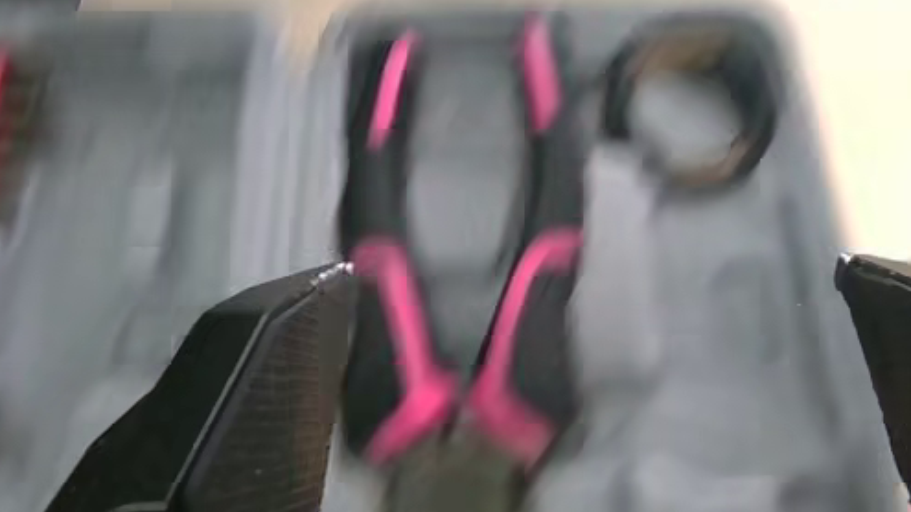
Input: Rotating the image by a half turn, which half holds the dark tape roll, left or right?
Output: Left
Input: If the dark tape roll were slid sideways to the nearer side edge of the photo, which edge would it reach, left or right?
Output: Right
